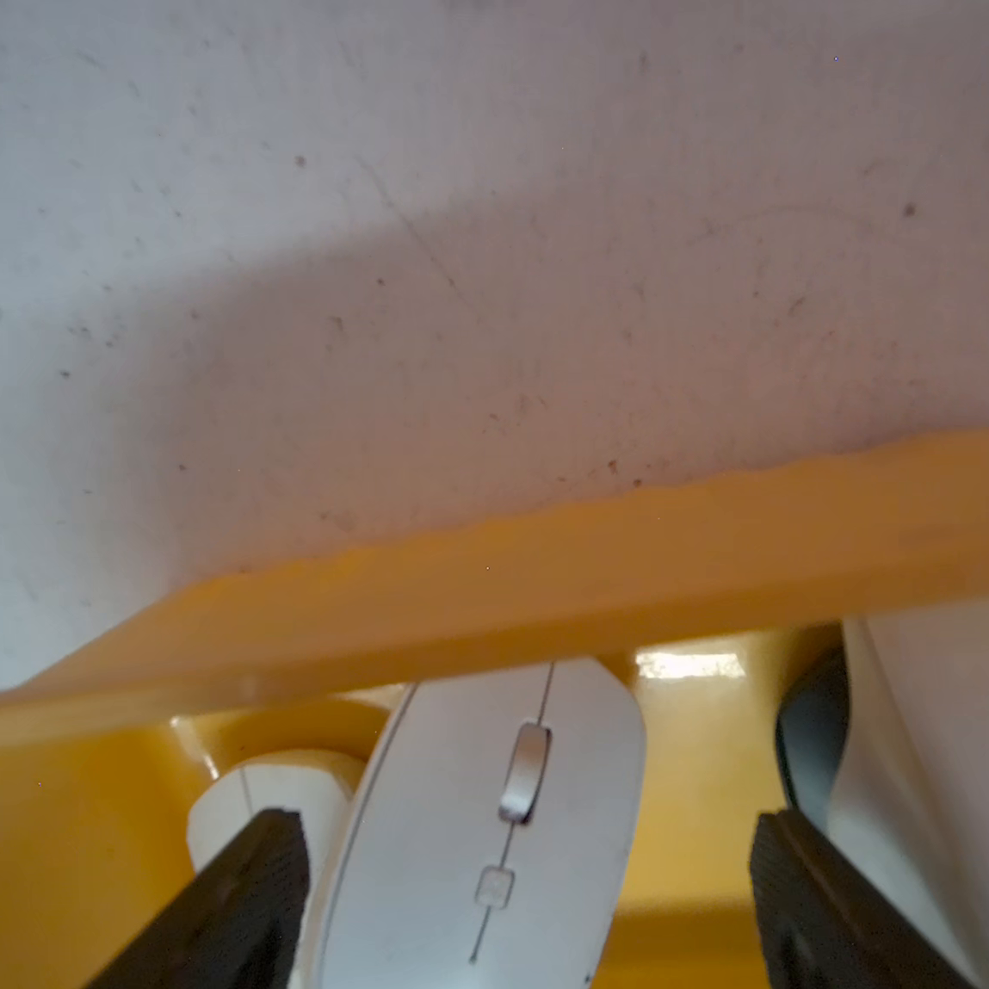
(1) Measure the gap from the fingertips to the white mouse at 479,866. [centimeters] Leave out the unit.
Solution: 2.0
